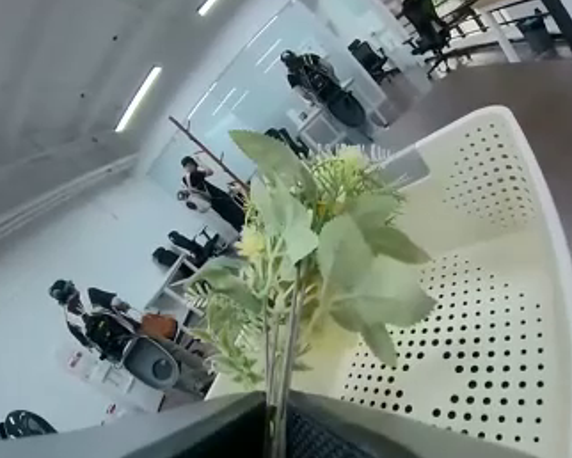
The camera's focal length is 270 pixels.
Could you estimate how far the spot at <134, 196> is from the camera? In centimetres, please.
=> 478.0 centimetres
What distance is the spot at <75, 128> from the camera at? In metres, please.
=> 3.820 metres
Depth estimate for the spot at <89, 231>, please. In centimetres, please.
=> 367.6 centimetres
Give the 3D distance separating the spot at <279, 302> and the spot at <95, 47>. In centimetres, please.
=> 464.1 centimetres
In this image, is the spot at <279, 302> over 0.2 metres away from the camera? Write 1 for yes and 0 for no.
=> 0
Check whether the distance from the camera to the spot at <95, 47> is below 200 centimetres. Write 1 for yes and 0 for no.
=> 0
